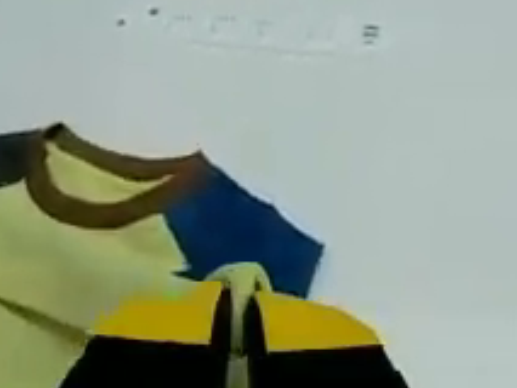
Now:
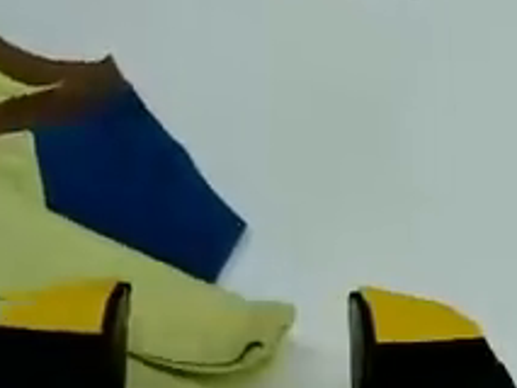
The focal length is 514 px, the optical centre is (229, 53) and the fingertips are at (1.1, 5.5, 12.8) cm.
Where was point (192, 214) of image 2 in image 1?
[285, 252]
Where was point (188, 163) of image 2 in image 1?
[278, 217]
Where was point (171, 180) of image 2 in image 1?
[268, 232]
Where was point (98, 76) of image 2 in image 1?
[194, 167]
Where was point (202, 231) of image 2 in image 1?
[294, 262]
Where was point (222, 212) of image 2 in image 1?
[306, 244]
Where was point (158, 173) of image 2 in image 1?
[259, 229]
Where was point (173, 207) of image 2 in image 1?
[274, 249]
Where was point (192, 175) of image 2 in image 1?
[284, 225]
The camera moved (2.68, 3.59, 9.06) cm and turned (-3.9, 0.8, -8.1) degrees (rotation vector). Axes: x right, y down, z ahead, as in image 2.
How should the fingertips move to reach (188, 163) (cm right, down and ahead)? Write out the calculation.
Match in image 1: (278, 217)
Lens distortion: small
With the camera's turn undone = (278, 217) rotated by (3.9, -0.8, 8.1) degrees = (249, 184)
Disparity in x = 249 - 188 = 61 px
Pixels from centre = 249 - 229 = 20 px
Depth = (focal length × move right - pixels from centre × move ahead) / disparity = (514 × 2.68 - 20 × 9.06) / 61 = (1377.52 - 181.2) / 61 = 1196.32 / 61 = 19.6 cm
Right of the camera = (x - centre x) × depth / focal length = (188 - 229) × 19.6 / 514 = -1.6 cm
Down from the camera = (y - centre y) × depth / focal length = (163 - 53) × 19.6 / 514 = 4.2 cm
Offset = (right, down, depth) - fingertips = (-1.6, 4.2, 19.6) - (1.1, 5.5, 12.8) = (-2.7, -1.3, 6.8) cm
Is that point where the fingertips would close? no
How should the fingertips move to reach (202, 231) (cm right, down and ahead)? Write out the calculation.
Match in image 1: (294, 262)
Lens distortion: too large to triangulate
Depth ≈ 16.8 cm
Right of the camera ≈ -0.9 cm
Down from the camera ≈ 6.1 cm
Offset = (right, down, depth) - fingertips = (-0.9, 6.1, 16.8) - (1.1, 5.5, 12.8) = (-2.0, 0.6, 4.0) cm
Is that point where the fingertips would close? no
